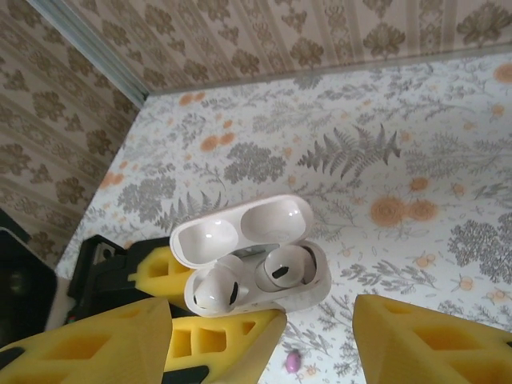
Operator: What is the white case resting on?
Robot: It is resting on a white surface with a grey and orange plant pattern.
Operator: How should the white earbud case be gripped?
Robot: Hold it gently by the sides of its base, keeping it level so the earbuds don't fall out.
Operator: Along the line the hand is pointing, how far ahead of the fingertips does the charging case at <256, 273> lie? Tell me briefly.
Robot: 2.8 centimeters from the fingertips.
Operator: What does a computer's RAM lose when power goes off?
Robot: Its stored data
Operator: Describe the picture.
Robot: Yellow gripper fingers are around an open white case with two earbuds on a botanical-patterned surface, with patterned beige wallpaper behind.
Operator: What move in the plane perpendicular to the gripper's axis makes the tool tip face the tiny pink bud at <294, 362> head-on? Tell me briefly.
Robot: Approximately 4.2 centimeters to the right and 26.6 centimeters down.
